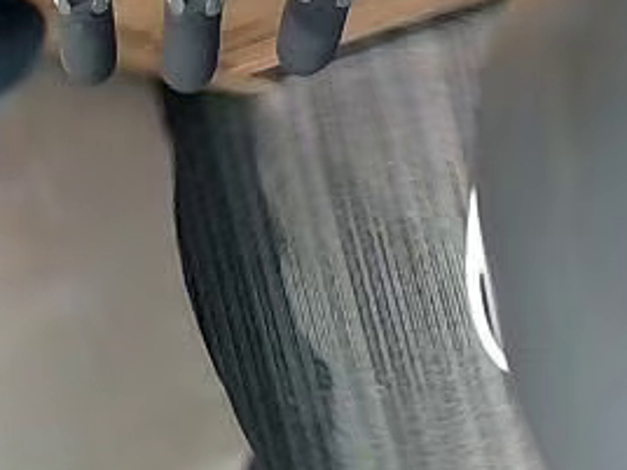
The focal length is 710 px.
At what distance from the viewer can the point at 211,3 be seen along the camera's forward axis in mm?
156

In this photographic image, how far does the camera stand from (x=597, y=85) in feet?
0.674

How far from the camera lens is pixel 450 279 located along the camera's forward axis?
534mm

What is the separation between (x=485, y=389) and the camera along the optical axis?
20.88 inches

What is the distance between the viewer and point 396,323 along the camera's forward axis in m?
0.539

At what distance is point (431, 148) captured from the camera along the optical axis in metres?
0.522

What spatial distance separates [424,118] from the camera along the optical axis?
0.521 metres
